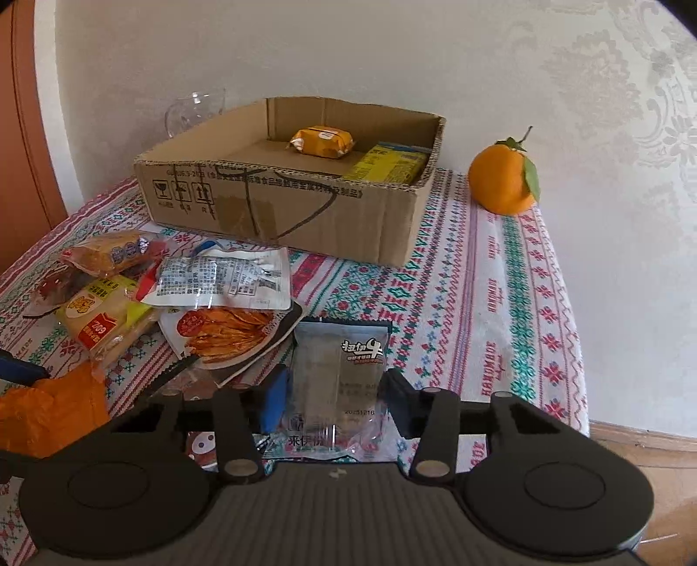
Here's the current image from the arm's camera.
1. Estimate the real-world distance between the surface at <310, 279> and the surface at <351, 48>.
Approximately 0.340 m.
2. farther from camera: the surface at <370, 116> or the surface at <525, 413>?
The surface at <370, 116>.
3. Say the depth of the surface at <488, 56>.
Approximately 0.287 m.
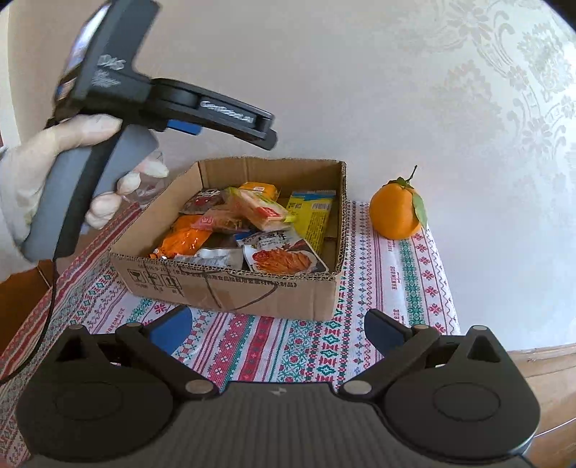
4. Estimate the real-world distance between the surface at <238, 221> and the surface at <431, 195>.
Approximately 0.333 m.
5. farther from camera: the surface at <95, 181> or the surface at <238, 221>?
The surface at <238, 221>.
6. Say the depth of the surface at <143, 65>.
Approximately 0.361 m.
